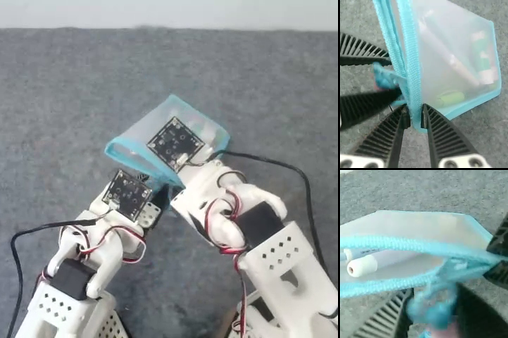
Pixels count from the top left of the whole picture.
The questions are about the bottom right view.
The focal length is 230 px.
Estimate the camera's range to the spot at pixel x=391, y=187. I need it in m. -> Somewhere near 0.335 meters.
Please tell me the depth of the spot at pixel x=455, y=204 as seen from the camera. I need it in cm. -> About 28.7 centimeters from the camera.
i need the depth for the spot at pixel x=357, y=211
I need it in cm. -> Around 32.1 centimeters.
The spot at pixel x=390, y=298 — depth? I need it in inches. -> Estimated at 4.6 inches.
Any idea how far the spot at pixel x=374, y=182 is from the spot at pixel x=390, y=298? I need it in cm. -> My estimate is 27.4 centimeters.
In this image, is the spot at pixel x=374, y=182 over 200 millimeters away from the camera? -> Yes.
